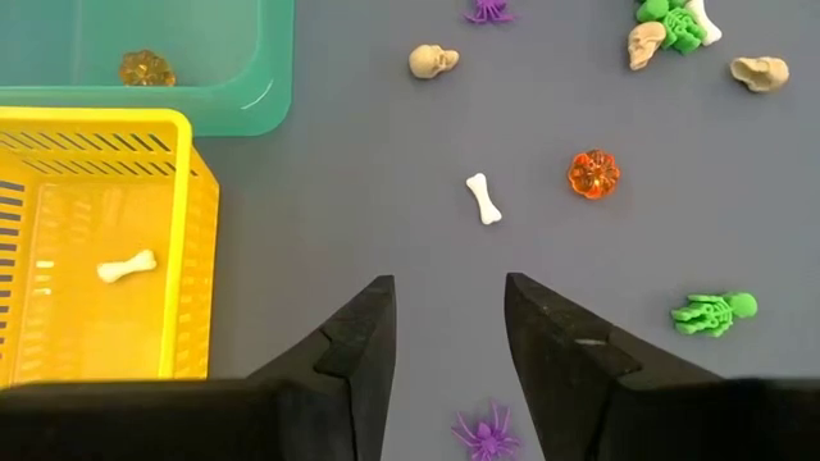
Answer true or false: the white bone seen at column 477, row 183 is to the left of the green skeleton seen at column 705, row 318. True
If the left half of the photo were blacked out, could you still see the green skeleton? Yes
If you scatter-plot the objects' pixel coordinates on matplotlib's default y-up axes without inverting them, which of the cream skull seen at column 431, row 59 or the white bone is plotted lower? The cream skull
